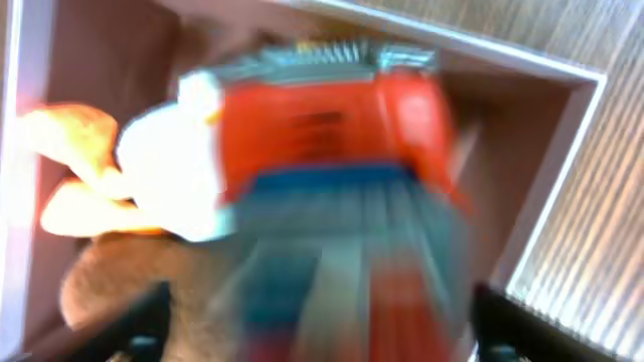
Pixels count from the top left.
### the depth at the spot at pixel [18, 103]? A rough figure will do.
13 cm

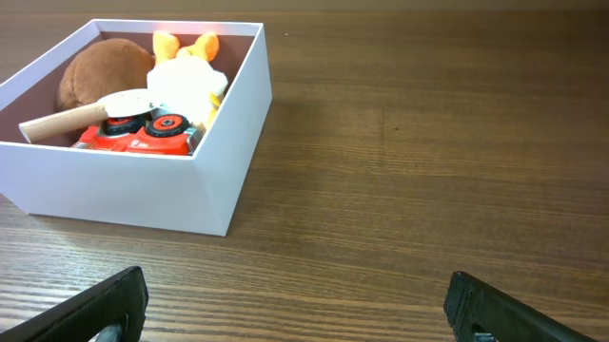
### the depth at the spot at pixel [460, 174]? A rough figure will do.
29 cm

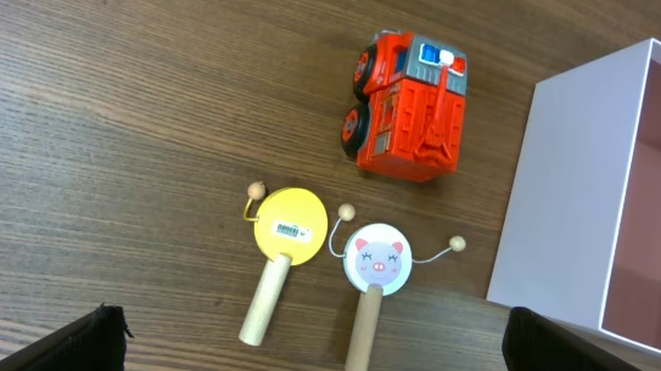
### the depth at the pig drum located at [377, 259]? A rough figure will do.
28 cm

